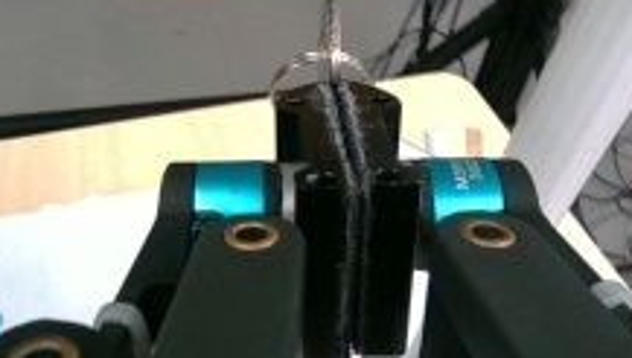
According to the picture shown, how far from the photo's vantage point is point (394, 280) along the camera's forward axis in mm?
96

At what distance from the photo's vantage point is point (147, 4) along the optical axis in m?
1.720

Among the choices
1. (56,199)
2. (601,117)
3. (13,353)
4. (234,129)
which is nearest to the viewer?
(13,353)

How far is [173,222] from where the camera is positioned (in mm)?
90

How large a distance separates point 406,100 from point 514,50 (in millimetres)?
823

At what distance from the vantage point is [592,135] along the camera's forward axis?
0.148m

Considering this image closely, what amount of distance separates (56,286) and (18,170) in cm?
11.6

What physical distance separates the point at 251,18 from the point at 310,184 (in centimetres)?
169.5

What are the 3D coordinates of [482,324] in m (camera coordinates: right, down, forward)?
(0.017, 0.015, 0.066)

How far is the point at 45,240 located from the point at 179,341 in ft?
1.121

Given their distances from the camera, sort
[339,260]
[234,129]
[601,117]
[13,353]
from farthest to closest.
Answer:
[234,129] → [601,117] → [339,260] → [13,353]

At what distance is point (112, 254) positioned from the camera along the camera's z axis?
1.197 ft

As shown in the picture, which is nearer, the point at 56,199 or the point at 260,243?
the point at 260,243

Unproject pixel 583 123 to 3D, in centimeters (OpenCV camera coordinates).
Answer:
(6.1, -1.3, 14.7)

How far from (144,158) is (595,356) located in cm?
40.8

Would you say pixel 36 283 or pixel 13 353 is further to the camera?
pixel 36 283

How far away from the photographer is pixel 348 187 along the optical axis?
91 millimetres

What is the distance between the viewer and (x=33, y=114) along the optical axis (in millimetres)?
1387

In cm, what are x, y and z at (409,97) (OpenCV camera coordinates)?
(7.3, -6.5, 50.9)

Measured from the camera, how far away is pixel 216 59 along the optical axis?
1.587 meters

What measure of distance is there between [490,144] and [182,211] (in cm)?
42.3

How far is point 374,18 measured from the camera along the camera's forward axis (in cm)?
175.8
